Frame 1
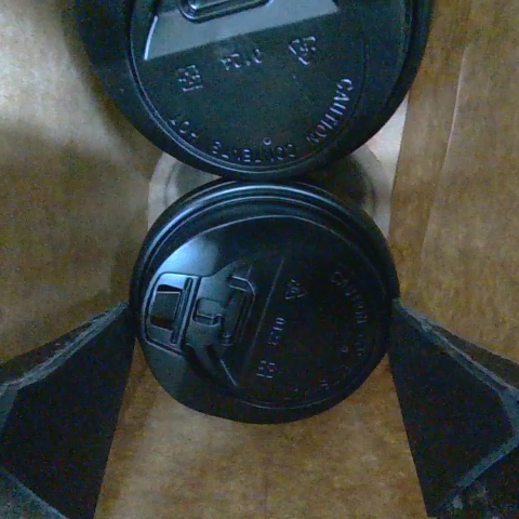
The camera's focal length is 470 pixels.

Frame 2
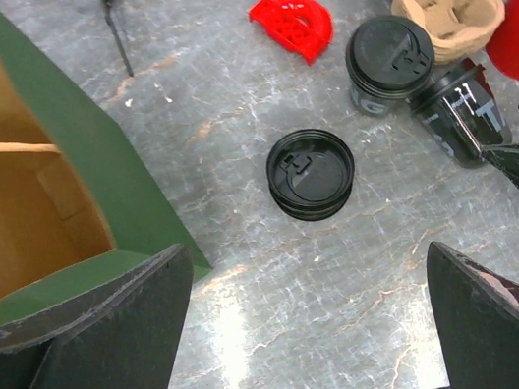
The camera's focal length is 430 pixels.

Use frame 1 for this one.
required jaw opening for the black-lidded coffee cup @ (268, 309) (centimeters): 8
